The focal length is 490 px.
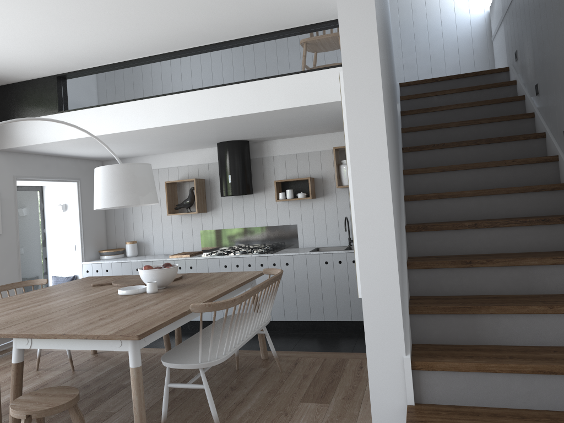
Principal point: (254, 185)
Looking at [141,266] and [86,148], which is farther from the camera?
[141,266]

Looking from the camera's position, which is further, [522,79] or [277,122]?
[277,122]

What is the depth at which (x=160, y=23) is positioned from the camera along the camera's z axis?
12.8 ft

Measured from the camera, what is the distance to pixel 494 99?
4.11 meters

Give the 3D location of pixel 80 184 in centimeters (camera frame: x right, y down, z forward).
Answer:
(-235, -1, 658)

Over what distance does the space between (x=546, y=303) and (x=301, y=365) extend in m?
2.12

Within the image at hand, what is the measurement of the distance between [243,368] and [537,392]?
2.42 meters

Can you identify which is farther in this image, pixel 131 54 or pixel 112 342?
pixel 131 54

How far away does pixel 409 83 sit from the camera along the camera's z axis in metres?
4.86

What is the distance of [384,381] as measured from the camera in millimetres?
2243

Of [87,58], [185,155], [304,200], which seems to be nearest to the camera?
[87,58]

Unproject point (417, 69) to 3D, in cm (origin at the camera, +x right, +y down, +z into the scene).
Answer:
(192, -136, 570)

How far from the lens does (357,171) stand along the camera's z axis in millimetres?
2297

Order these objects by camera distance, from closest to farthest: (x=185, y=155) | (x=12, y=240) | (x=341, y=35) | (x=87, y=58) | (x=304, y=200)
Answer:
(x=341, y=35) < (x=87, y=58) < (x=12, y=240) < (x=304, y=200) < (x=185, y=155)

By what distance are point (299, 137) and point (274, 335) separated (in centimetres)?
241

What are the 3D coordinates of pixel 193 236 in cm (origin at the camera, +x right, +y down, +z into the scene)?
(-82, 69, 661)

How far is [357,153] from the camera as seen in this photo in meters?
2.30

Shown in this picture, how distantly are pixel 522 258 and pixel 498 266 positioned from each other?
0.13m

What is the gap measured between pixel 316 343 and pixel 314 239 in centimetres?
143

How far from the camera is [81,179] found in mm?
6647

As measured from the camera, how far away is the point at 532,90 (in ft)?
12.6

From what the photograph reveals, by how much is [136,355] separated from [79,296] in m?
1.43

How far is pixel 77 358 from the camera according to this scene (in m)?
4.66
